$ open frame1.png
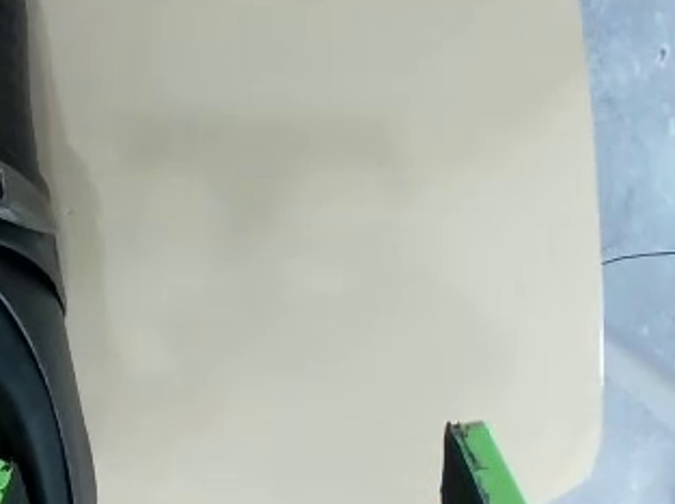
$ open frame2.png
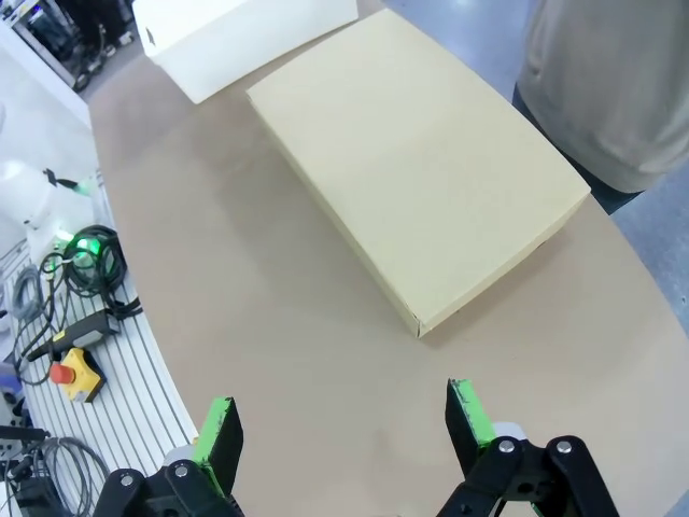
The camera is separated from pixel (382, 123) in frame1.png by 23.6 cm.
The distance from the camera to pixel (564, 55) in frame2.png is 44.0 cm.
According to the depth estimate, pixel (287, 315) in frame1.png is 24.9 cm from the camera.
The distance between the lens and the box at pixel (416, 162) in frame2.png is 36.5 cm.
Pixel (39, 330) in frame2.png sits 69.7 cm from the camera.
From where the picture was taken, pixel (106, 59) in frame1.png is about 20.6 cm away.
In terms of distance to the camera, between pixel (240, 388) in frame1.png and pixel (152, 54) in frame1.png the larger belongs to pixel (240, 388) in frame1.png.
